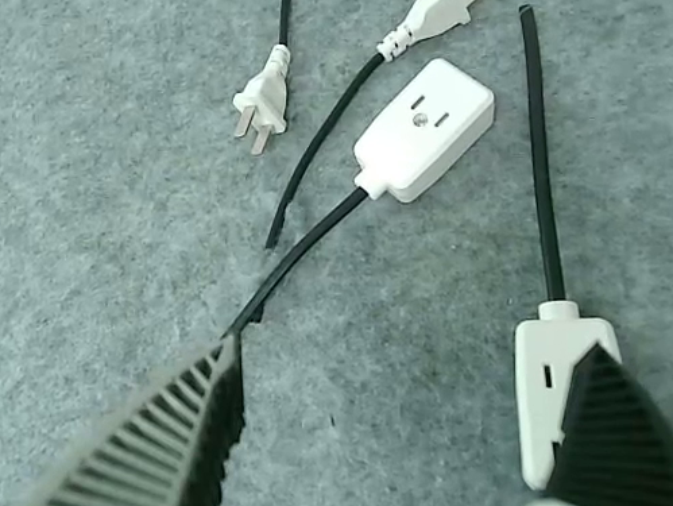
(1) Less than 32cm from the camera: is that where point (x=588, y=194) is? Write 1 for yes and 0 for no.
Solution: 1
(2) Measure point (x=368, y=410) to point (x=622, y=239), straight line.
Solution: 10.7cm
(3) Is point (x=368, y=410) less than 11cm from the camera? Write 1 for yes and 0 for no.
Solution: 0
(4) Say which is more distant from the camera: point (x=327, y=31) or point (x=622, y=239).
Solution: point (x=327, y=31)
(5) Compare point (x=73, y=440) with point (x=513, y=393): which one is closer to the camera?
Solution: point (x=513, y=393)
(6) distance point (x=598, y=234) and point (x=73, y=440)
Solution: 21.4cm
